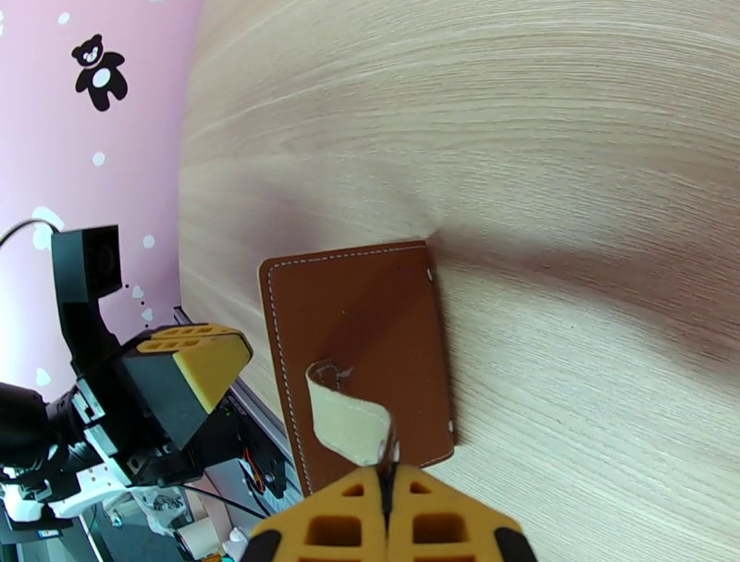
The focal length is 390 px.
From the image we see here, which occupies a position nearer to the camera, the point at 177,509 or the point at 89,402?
the point at 89,402

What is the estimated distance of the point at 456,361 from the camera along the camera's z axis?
18.0cm

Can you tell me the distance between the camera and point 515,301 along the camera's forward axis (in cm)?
15.3

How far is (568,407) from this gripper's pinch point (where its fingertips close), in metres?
0.09

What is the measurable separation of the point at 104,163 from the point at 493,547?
2.210 feet

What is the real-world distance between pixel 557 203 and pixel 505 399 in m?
0.09

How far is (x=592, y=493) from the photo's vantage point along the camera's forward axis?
13.1cm

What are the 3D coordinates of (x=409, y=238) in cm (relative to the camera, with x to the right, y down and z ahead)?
(1.2, -2.5, 19.0)

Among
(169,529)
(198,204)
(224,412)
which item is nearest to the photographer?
(224,412)

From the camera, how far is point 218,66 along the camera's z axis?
1.196 ft

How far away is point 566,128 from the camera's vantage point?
12.3 cm

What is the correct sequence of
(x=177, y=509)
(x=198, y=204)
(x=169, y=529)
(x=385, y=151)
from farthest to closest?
(x=177, y=509)
(x=169, y=529)
(x=198, y=204)
(x=385, y=151)

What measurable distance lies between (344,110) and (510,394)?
0.18 m

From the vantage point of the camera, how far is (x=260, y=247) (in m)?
0.31

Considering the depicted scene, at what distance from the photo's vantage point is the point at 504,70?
0.447ft

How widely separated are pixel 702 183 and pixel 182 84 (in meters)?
0.68

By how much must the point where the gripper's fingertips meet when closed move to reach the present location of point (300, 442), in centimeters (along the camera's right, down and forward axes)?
(-3.5, 1.0, 5.0)

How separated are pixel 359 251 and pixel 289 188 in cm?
13.8

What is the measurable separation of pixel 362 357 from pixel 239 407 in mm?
316

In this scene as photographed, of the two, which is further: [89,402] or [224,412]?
[224,412]

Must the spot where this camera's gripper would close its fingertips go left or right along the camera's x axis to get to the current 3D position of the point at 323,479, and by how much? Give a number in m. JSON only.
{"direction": "left", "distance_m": 0.027}

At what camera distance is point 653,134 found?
0.325ft

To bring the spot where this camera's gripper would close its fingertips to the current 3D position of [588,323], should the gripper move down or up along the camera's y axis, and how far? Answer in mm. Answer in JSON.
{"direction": "up", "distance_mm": 36}

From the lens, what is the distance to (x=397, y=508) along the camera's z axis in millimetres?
69

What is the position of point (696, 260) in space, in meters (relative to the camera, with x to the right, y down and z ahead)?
(0.103, -0.010, 0.096)

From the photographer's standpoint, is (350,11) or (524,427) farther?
(350,11)

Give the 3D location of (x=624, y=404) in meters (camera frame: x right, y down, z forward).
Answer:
(0.091, 0.043, 0.120)
